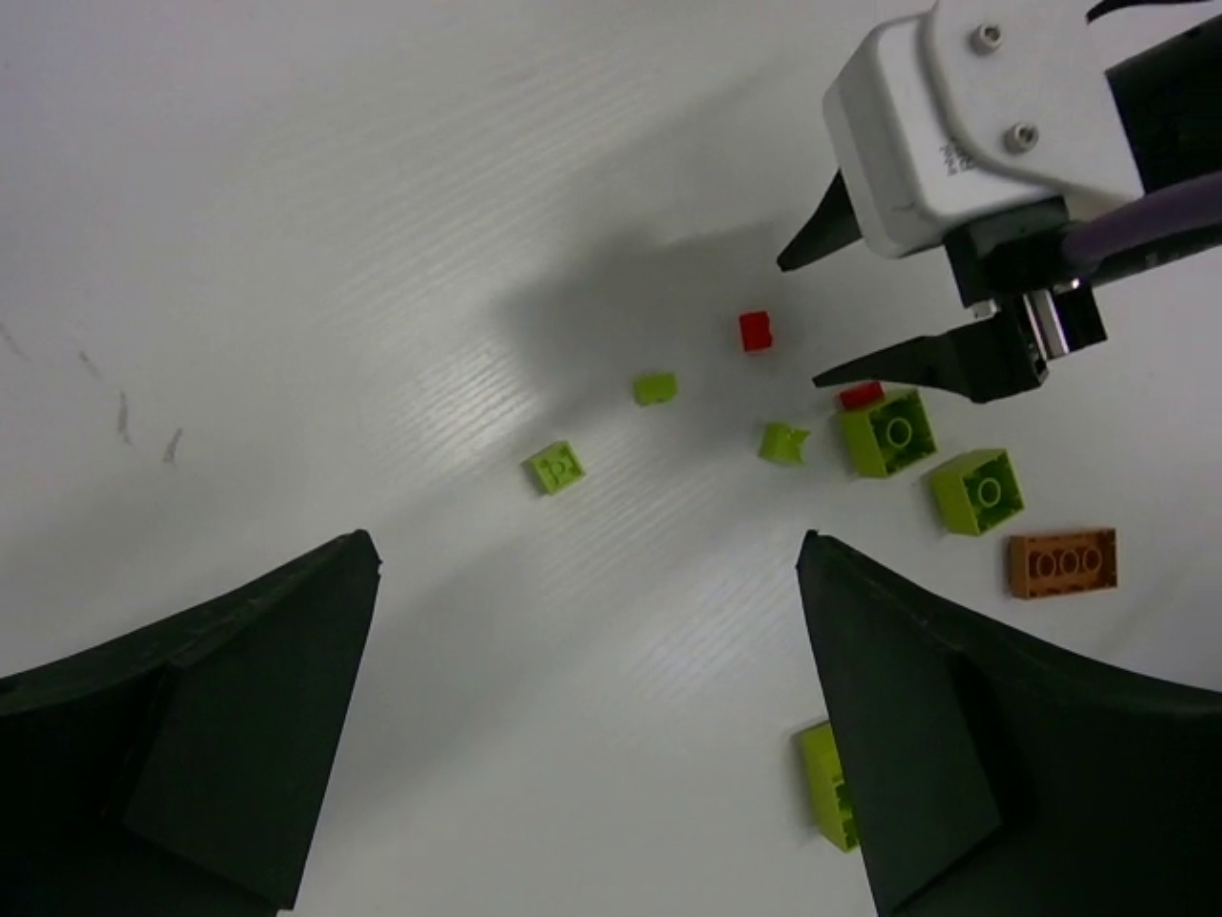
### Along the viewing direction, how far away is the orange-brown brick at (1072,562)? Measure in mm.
384mm.

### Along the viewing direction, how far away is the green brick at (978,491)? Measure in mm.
345mm.

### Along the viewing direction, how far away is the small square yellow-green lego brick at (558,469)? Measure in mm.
291mm.

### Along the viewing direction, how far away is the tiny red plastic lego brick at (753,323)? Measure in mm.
325mm.

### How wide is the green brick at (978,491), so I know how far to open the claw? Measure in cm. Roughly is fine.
4cm.

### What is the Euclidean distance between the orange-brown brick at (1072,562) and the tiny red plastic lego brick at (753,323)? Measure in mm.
217mm.

